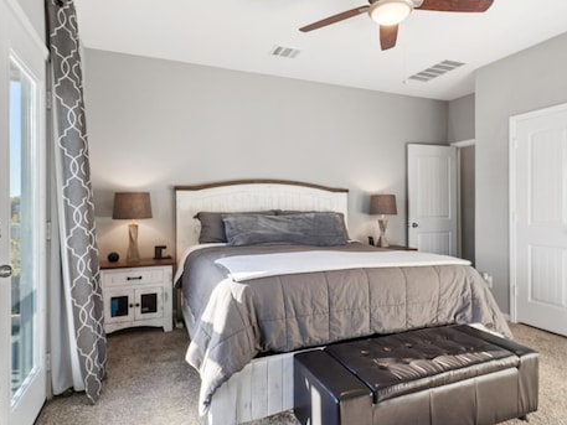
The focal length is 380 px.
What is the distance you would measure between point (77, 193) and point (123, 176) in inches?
60.6

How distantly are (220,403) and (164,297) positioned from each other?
5.97 ft

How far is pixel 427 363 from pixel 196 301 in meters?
1.49

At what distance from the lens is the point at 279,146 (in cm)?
433

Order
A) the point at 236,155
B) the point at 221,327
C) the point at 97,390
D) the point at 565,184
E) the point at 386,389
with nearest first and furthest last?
the point at 386,389, the point at 221,327, the point at 97,390, the point at 565,184, the point at 236,155

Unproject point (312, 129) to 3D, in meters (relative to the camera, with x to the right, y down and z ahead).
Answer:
(0.35, -0.98, 4.47)

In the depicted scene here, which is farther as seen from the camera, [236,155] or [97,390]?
[236,155]

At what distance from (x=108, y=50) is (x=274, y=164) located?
76.3 inches

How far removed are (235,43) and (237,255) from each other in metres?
2.00

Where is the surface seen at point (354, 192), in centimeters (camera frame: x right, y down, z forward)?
(89, -25, 467)

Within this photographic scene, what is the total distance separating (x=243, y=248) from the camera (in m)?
3.18

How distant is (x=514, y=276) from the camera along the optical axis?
3.56 meters

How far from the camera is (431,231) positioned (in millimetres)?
4959

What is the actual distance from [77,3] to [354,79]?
277 centimetres

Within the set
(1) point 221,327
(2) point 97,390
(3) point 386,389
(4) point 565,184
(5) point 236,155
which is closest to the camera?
(3) point 386,389

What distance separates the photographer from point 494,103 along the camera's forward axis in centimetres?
375

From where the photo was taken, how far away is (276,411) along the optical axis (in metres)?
1.96

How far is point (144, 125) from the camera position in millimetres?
3852

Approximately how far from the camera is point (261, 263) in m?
2.30

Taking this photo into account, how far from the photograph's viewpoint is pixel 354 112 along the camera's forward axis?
4671mm

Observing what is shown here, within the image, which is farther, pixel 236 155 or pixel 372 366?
pixel 236 155

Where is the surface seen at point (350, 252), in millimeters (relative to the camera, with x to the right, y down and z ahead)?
(525, 308, 2889)

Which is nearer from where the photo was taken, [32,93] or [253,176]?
[32,93]
